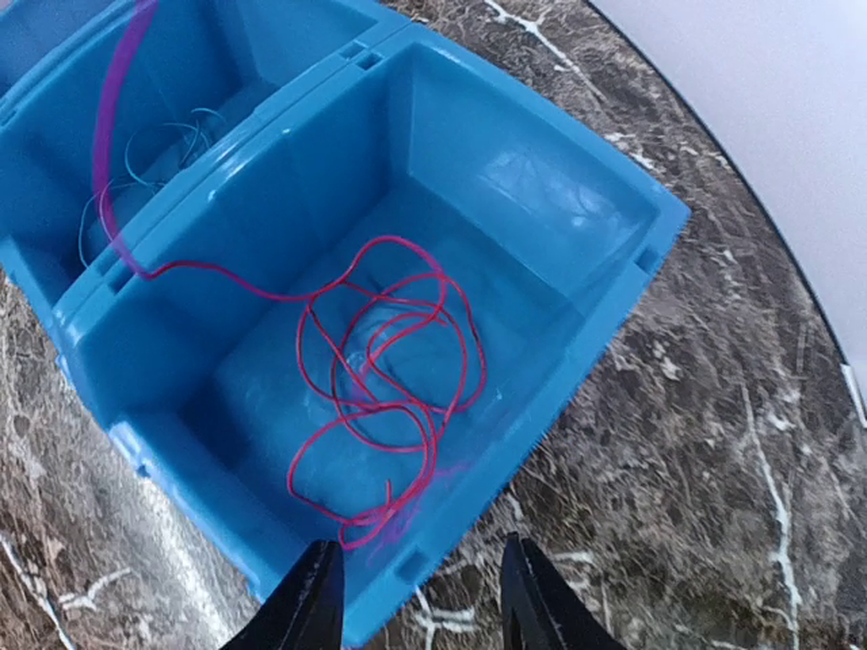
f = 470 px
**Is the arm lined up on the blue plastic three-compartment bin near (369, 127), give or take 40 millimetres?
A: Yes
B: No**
B

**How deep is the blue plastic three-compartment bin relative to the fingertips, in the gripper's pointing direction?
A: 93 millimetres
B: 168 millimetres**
B

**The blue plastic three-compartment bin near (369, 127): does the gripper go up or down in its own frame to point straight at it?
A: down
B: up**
B

